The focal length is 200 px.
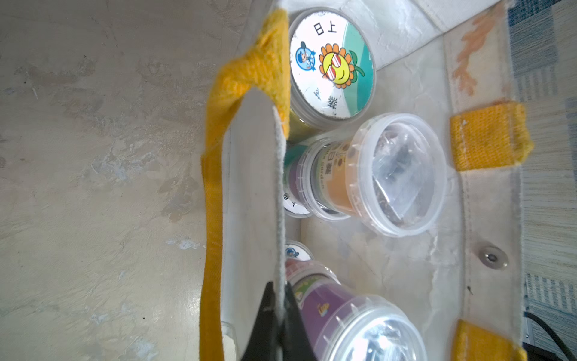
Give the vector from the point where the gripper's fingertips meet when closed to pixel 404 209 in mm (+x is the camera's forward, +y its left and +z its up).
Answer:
(25, -74, 32)

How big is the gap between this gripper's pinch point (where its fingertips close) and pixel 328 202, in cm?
7.5

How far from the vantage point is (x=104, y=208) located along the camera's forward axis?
240mm

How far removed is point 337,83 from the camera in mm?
146

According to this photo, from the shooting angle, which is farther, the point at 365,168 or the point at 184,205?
the point at 184,205

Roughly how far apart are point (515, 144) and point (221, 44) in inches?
12.95

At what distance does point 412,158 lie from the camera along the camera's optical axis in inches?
4.57

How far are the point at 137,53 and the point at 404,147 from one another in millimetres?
321

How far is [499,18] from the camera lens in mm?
120

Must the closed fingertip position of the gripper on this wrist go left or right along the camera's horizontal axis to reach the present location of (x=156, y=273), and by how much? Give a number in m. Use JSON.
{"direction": "left", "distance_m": 0.156}

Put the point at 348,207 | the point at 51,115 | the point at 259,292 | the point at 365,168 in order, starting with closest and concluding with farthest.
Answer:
the point at 259,292, the point at 365,168, the point at 348,207, the point at 51,115

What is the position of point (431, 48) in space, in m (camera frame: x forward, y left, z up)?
(0.135, -0.102, 0.080)

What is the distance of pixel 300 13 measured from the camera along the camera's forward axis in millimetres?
139

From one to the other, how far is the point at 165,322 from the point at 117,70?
0.30m

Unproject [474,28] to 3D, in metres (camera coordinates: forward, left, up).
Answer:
(0.122, -0.118, 0.084)

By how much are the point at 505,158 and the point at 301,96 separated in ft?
0.42

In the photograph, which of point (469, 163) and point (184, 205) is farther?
point (184, 205)

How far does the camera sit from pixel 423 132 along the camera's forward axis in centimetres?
11.2

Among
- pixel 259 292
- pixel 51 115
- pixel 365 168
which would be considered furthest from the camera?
pixel 51 115

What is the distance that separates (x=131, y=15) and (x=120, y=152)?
0.550 feet

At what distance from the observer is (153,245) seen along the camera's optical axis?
25.5cm

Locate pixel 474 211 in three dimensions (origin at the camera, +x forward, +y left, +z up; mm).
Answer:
(138, -134, -23)

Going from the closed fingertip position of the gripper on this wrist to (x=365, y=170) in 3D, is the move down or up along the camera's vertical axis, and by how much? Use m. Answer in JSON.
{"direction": "up", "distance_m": 0.053}

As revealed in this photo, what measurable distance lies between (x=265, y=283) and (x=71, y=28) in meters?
0.35

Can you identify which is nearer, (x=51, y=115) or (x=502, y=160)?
(x=502, y=160)

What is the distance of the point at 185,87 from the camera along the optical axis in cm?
27.7

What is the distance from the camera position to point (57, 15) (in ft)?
0.76
